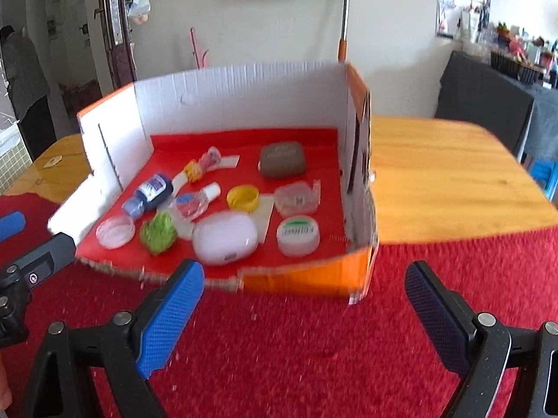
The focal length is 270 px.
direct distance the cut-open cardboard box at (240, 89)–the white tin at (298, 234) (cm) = 19.6
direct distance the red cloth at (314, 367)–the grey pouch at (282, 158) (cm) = 20.4
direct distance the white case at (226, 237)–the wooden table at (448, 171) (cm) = 27.2
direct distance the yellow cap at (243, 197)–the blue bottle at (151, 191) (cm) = 9.6
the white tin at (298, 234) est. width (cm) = 3.2
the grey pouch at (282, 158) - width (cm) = 5.0
